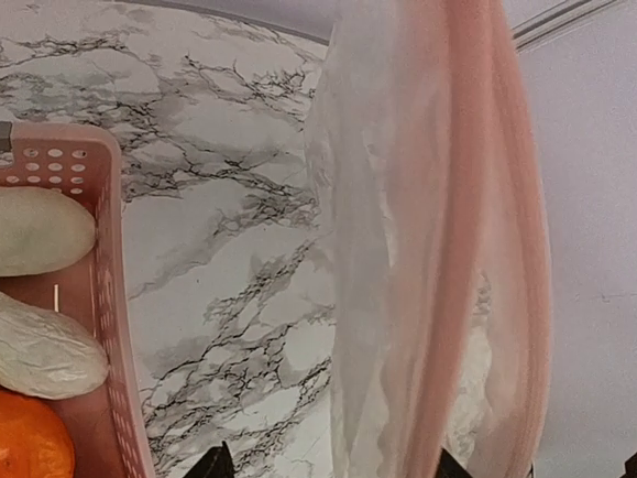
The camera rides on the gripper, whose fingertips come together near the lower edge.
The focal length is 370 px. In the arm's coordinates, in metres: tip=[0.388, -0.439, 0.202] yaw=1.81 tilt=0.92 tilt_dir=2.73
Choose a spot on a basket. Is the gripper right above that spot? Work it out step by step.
Basket: at (72, 160)
Spot straight below the gripper: (161, 402)
Error right in the picture: about -0.083 m
Error up in the picture: about 0.137 m
Picture right, in the arm's axes = (cos(yaw), sin(yaw)) = (cos(1.81), sin(1.81)) = (-0.237, 0.972)
Picture up, in the arm's axes = (-sin(yaw), cos(yaw)) = (-0.972, -0.237)
Move = error right * picture right + error up * picture up = -0.083 * (-0.237, 0.972) + 0.137 * (-0.972, -0.237) = (-0.113, -0.113) m
Goal = tip + move = (0.388, -0.439) + (-0.113, -0.113) = (0.275, -0.552) m
Length of the move = sqrt((-0.113)^2 + (-0.113)^2) = 0.160 m
Lined up (within 0.02 m)? 0.160 >= 0.02, so no
